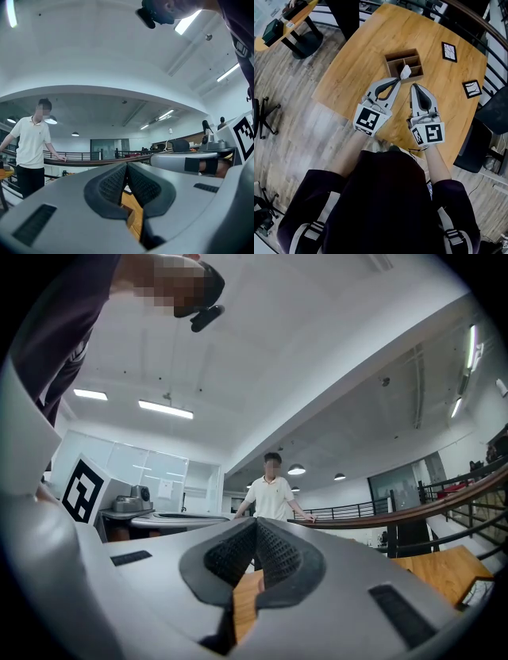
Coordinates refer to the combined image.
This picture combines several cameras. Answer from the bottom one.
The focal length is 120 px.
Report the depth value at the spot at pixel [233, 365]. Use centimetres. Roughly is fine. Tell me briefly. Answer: The depth of the spot at pixel [233, 365] is 229 centimetres.
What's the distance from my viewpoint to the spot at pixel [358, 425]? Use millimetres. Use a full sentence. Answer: The distance between the lens and the spot at pixel [358, 425] is 3290 millimetres.
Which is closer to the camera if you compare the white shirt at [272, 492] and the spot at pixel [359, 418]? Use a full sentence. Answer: Of the white shirt at [272, 492] and the spot at pixel [359, 418], the one in front from the camera's view is the white shirt at [272, 492].
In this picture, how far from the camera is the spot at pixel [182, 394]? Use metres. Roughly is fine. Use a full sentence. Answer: The range from the camera to the spot at pixel [182, 394] is 2.85 metres.
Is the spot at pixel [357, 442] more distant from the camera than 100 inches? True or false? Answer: true
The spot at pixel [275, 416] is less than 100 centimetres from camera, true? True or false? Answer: false
